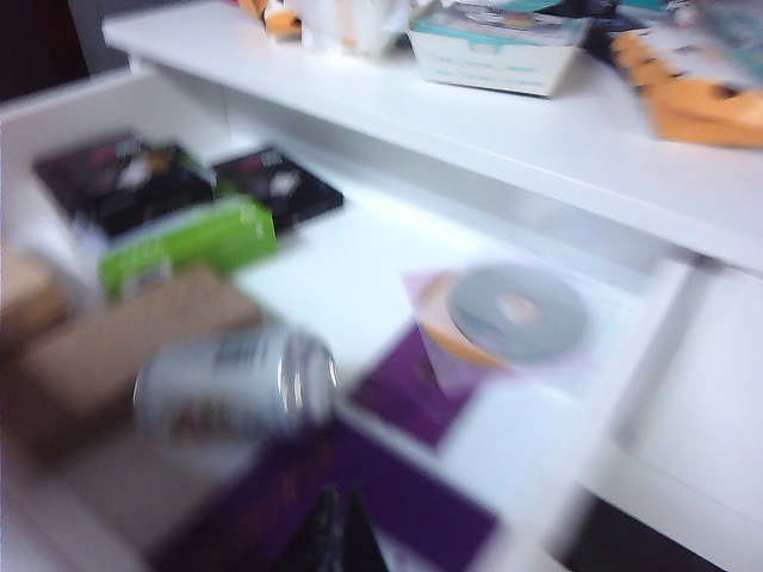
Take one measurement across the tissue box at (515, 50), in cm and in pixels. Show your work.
True span: about 12.6 cm
Endpoints: (411, 38), (573, 58)
Apparent span = sqrt((573 - 411)^2 + (58 - 38)^2) = 163 px
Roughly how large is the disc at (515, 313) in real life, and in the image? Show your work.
True span: about 11.5 cm
Endpoints: (450, 313), (585, 313)
Apparent span = 585 - 450 = 135 px
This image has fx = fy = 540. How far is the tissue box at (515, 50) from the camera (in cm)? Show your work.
Depth = focal length * true span / apparent span = 540 * 12.6 / 163 = 41.7 cm
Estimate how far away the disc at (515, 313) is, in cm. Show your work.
Depth = focal length * true span / apparent span = 540 * 11.5 / 135 = 46.0 cm
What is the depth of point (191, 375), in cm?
31.6
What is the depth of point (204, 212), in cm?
46.9
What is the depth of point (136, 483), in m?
0.323
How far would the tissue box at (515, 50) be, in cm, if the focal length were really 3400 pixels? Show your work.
Depth = focal length * true span / apparent span = 3400 * 12.6 / 163 = 262.8 cm
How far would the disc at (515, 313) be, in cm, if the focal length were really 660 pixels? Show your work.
Depth = focal length * true span / apparent span = 660 * 11.5 / 135 = 56.2 cm
